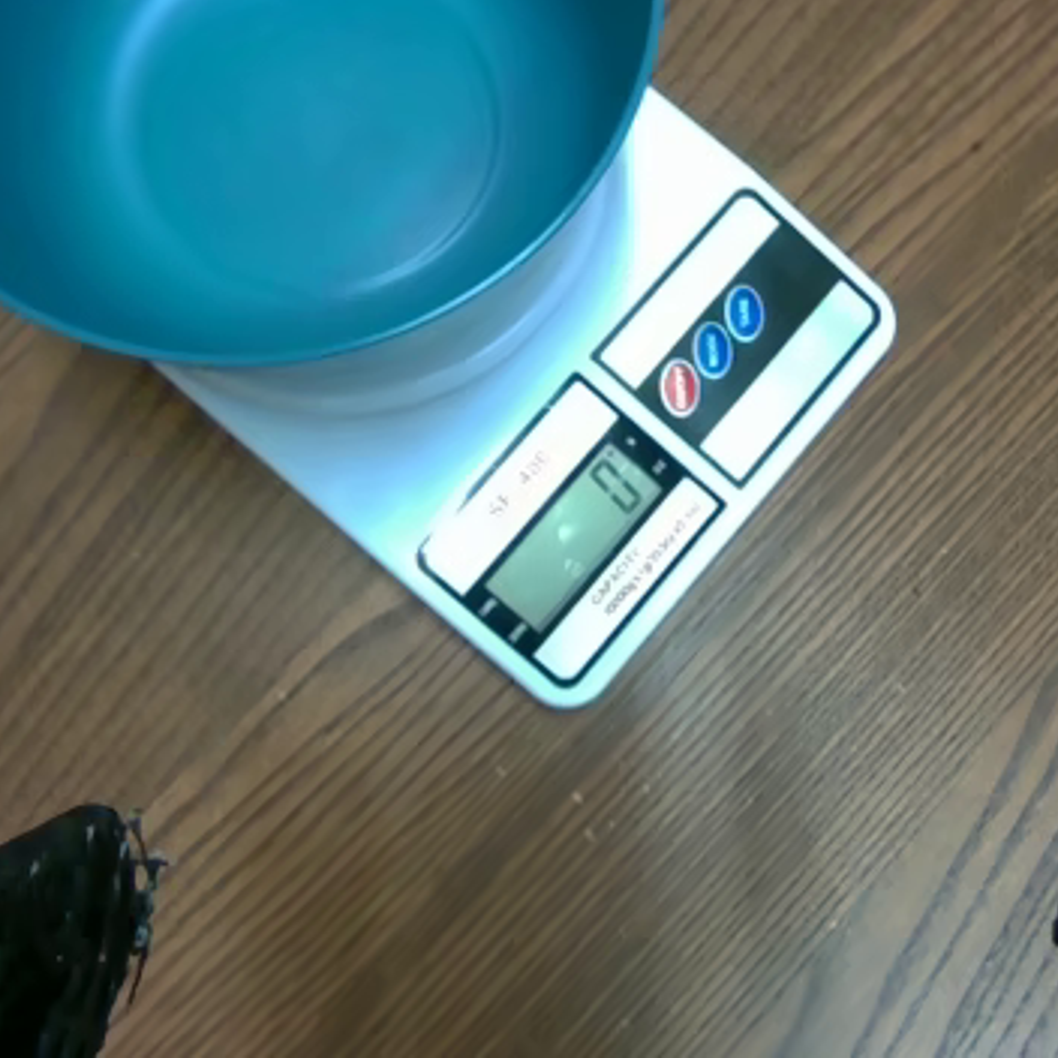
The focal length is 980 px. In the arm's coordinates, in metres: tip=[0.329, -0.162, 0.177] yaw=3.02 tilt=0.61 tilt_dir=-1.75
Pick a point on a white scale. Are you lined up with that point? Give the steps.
White scale: pixel (545, 446)
Going straight down, the gripper lands at: (585, 739)
Error right in the image ≈ -0.012 m
Error up in the image ≈ 0.079 m
Image right, in the arm's axes = (cos(yaw), sin(yaw)) = (cos(3.02), sin(3.02)) = (-0.993, 0.121)
Image up, in the arm's axes = (-sin(yaw), cos(yaw)) = (-0.121, -0.993)
Move = error right × image right + error up × image up = -0.012 × (-0.993, 0.121) + 0.079 × (-0.121, -0.993) = (0.002, -0.080) m
New position = tip + move = (0.329, -0.162) + (0.002, -0.080) = (0.331, -0.242) m
Length of the move = √(0.002² + (-0.080)²) = 0.080 m
Lined up (within 0.02 m)? 0.080 ≥ 0.02, so no
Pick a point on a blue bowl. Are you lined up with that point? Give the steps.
Blue bowl: pixel (232, 166)
Going straight down, the gripper lands at: (585, 739)
Error right in the image ≈ -0.094 m
Error up in the image ≈ 0.148 m
Image right, in the arm's axes = (cos(yaw), sin(yaw)) = (cos(3.02), sin(3.02)) = (-0.993, 0.121)
Image up, in the arm's axes = (-sin(yaw), cos(yaw)) = (-0.121, -0.993)
Move = error right × image right + error up × image up = -0.094 × (-0.993, 0.121) + 0.148 × (-0.121, -0.993) = (0.075, -0.158) m
New position = tip + move = (0.329, -0.162) + (0.075, -0.158) = (0.404, -0.320) m
Length of the move = √(0.075² + (-0.158)²) = 0.175 m
Lined up (within 0.02 m)? 0.175 ≥ 0.02, so no
